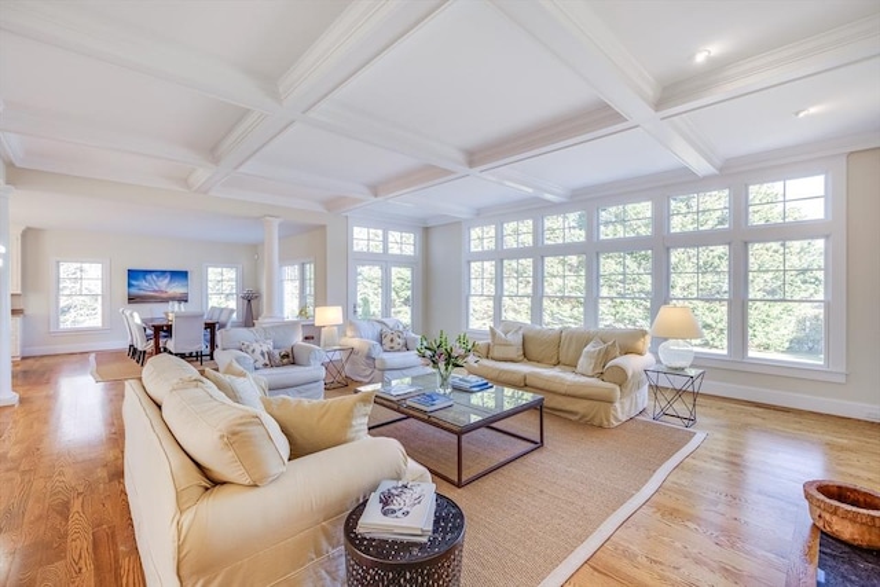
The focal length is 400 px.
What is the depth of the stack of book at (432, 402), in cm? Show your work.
Opposite edges: (406, 404), (453, 400)
Physical size: about 37.5 cm
Size in the image = sqrt((453 - 406)^2 + (404 - 400)^2) = 47 px
Distance from the camera = focal length * physical size / size in the image = 400 * 37.5 / 47 = 319.1 cm
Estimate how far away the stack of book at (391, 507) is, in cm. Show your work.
Opposite edges: (358, 519), (435, 519)
Physical size: about 26.3 cm
Size in the image = 435 - 358 = 77 px
Distance from the camera = focal length * physical size / size in the image = 400 * 26.3 / 77 = 136.6 cm
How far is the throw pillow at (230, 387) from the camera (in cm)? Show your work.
Opposite edges: (204, 373), (263, 393)
Physical size: about 30.9 cm
Size in the image = sqrt((263 - 204)^2 + (393 - 373)^2) = 62 px
Distance from the camera = focal length * physical size / size in the image = 400 * 30.9 / 62 = 199.4 cm
